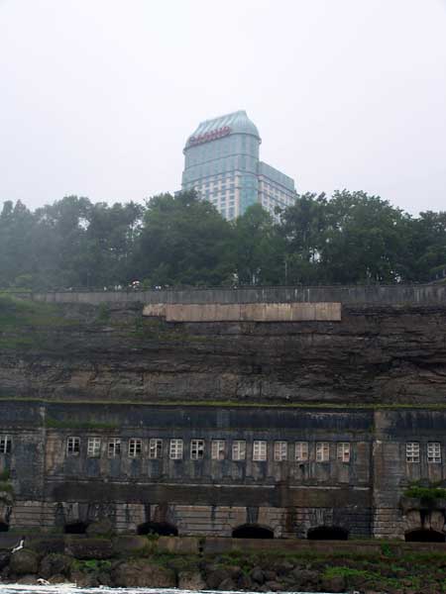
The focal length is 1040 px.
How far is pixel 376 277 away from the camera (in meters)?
78.8

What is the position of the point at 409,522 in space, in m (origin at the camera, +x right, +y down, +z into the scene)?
(9.62, 11.61, 53.31)

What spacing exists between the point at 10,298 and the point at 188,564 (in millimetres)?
28939

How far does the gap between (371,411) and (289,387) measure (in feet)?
39.2

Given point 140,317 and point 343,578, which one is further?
point 140,317

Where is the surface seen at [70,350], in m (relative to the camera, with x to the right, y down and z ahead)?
(-10.15, 3.60, 69.06)

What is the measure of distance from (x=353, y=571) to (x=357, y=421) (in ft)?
33.1

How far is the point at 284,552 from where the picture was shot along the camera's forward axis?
49562 millimetres

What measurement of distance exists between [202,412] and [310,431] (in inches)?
236

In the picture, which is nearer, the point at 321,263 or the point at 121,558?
the point at 121,558

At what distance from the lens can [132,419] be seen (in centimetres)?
5712

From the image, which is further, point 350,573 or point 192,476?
point 192,476

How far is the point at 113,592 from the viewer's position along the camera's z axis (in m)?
44.6

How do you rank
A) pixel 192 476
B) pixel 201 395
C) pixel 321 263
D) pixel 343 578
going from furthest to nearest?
1. pixel 321 263
2. pixel 201 395
3. pixel 192 476
4. pixel 343 578

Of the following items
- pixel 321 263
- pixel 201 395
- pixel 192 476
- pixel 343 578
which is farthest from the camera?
pixel 321 263

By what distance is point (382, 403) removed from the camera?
6581 centimetres

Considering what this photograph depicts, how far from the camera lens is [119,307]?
71.7 m

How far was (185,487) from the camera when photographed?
2199 inches

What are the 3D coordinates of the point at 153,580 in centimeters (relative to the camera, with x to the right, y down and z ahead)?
(-317, 1290, 4703)

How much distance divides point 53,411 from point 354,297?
74.2 ft

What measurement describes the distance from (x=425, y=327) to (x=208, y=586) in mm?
27408

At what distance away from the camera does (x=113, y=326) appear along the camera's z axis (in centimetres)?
7038

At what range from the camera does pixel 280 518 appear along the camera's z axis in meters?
54.7
